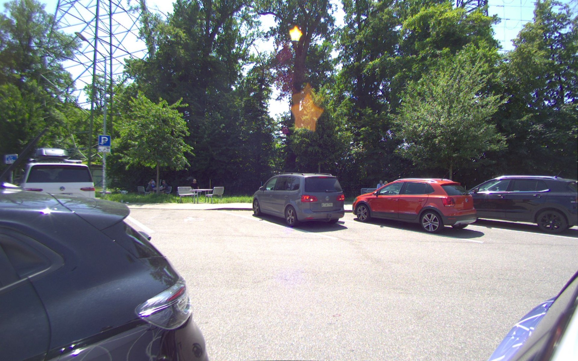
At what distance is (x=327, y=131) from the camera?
1779cm

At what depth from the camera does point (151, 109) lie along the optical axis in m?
19.2

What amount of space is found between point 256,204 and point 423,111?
12306 millimetres

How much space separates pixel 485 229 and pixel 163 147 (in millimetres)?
16115

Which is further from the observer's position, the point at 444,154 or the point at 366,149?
the point at 366,149

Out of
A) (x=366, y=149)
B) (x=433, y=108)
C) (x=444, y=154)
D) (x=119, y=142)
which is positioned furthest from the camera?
(x=119, y=142)

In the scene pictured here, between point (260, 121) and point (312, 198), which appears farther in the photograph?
point (260, 121)

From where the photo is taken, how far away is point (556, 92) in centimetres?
2303

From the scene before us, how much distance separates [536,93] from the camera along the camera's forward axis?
81.2 feet

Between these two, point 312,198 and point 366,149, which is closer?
point 312,198

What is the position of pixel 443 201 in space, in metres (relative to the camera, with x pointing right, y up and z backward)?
(4.29, -0.63, -8.09)

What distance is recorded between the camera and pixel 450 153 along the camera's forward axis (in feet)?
59.0

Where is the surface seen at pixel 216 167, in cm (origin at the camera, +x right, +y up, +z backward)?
(-610, 86, -2662)

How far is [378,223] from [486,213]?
3.48 m

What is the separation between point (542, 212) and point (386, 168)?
16331mm

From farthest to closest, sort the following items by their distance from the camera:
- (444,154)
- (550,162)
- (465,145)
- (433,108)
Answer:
1. (550,162)
2. (433,108)
3. (444,154)
4. (465,145)

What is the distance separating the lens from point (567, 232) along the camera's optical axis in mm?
8348

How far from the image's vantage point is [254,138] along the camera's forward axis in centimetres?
2772

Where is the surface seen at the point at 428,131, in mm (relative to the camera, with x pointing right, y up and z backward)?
(8353, 2535, -17392)

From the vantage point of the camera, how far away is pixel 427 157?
19164 millimetres

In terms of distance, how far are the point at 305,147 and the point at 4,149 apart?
88.9 feet

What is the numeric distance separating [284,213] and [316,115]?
10557 millimetres

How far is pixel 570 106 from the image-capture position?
60.9ft
